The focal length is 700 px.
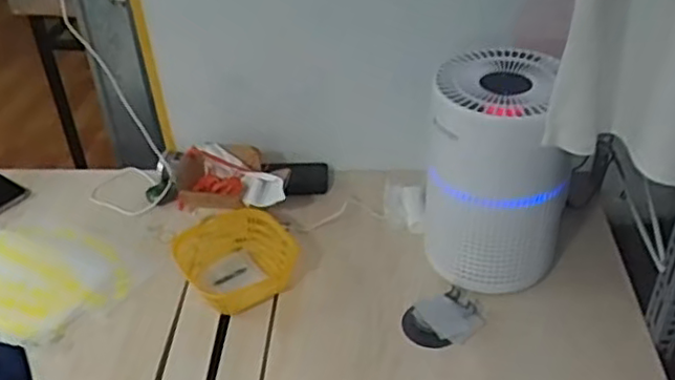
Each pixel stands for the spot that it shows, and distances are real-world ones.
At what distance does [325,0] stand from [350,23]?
84 mm

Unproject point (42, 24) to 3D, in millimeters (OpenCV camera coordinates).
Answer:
(-846, -473, 2016)

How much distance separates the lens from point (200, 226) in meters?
1.113

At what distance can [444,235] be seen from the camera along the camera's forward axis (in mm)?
1108

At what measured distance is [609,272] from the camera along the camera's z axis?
109.7 cm

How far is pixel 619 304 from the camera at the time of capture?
41.67 inches

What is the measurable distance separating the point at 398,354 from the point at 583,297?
1.014 ft

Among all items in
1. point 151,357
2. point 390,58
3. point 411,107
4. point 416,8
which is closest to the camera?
point 151,357

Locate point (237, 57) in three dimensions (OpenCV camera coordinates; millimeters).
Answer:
(-178, -236, 1251)

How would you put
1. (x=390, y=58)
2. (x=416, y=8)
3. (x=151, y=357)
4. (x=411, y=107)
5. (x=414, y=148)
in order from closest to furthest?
(x=151, y=357), (x=416, y=8), (x=390, y=58), (x=411, y=107), (x=414, y=148)

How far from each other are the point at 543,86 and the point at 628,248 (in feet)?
1.386

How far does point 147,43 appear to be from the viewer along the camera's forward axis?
4.074ft

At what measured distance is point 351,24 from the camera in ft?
3.684

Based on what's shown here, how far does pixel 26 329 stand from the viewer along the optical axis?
1.002m

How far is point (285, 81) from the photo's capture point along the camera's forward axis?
53.53 inches

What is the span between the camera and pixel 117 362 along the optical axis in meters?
0.959

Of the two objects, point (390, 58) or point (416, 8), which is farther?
point (390, 58)

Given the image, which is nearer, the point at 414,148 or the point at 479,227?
the point at 479,227

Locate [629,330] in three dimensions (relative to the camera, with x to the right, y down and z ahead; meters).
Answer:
(0.425, 0.204, 1.023)

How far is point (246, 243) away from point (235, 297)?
12.6cm

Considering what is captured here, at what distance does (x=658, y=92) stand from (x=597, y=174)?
35.6cm

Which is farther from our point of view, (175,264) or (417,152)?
(417,152)

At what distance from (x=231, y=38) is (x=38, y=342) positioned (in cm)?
57.2
